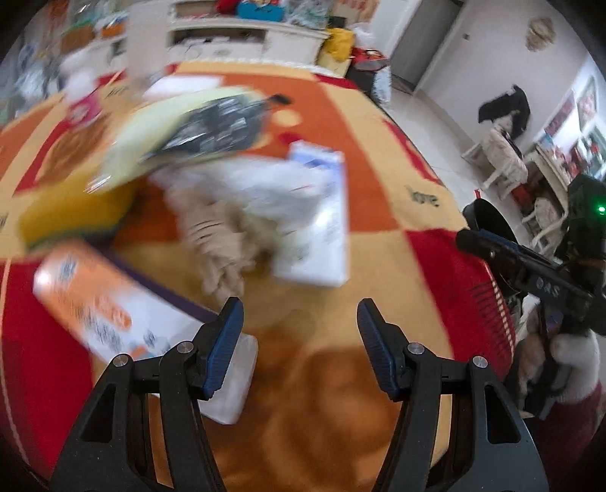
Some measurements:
Query: For this image, determine the depth of the point at (119, 150). Tell me briefly.
Result: 77 mm from the camera.
Query: For this image, determine the depth of the point at (330, 424). Tell me briefly.
Result: 108 mm from the camera.
Query: For this image, determine the depth of the point at (455, 230). Tell me briefly.
Result: 238 mm from the camera.
Query: For this image, determine the depth of the point at (495, 310). Tell me briefly.
Result: 197 mm from the camera.
Query: For this image, determine the depth of the point at (185, 72). Tell me briefly.
Result: 271 mm from the camera.
